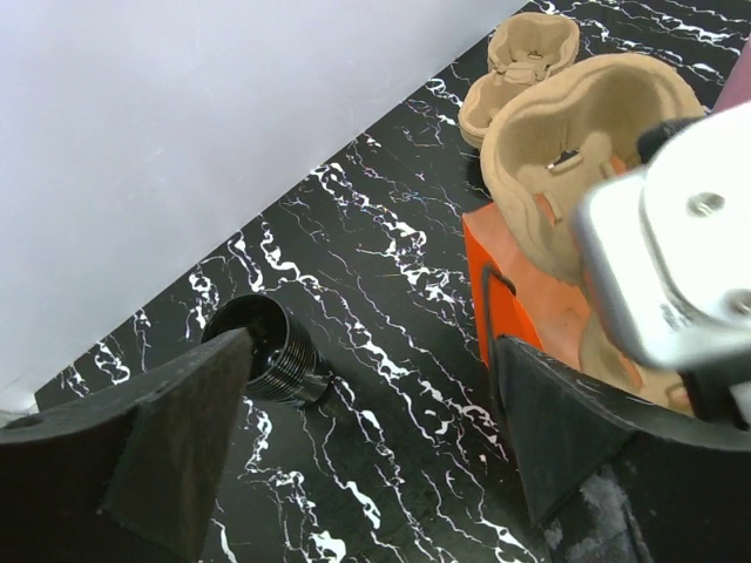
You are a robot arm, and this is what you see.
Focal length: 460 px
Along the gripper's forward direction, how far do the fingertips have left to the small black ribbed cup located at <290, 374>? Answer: 0.124 m
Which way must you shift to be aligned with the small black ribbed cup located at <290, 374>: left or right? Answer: left
